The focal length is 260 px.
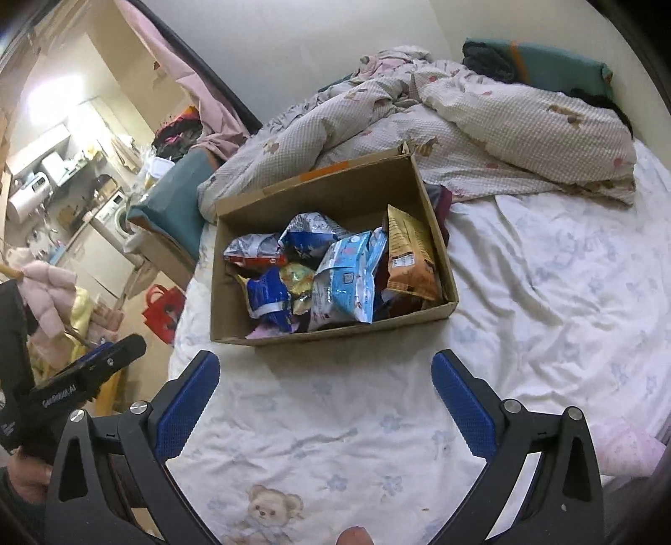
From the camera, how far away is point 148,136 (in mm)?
2316

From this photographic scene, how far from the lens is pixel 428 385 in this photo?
0.246 metres

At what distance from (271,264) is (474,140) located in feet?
1.438

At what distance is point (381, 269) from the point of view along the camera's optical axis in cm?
27.4

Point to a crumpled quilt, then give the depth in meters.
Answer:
[482, 126], 0.341 meters

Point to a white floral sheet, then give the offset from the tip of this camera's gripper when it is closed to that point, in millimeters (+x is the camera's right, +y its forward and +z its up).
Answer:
(545,294), offset (257, 92, 19)

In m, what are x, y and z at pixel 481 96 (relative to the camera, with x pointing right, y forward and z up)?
(0.291, 0.323, 0.340)

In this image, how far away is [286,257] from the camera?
324 mm

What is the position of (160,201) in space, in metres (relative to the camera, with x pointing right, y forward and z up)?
(-0.438, 0.565, 0.208)

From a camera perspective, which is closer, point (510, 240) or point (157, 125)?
point (510, 240)

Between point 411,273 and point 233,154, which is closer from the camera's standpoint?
point 411,273

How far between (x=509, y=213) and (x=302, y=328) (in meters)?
0.346

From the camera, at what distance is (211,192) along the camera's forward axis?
2.065ft

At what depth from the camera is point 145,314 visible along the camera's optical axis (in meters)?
0.956

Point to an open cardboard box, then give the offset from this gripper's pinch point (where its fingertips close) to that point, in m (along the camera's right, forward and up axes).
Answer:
(235, 331), offset (-0.124, 0.206, -0.036)

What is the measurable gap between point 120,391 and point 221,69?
2177 mm

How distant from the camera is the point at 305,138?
0.501 metres

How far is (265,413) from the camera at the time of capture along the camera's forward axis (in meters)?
0.296

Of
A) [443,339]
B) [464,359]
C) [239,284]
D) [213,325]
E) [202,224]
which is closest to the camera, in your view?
[464,359]

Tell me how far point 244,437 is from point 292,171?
514 mm
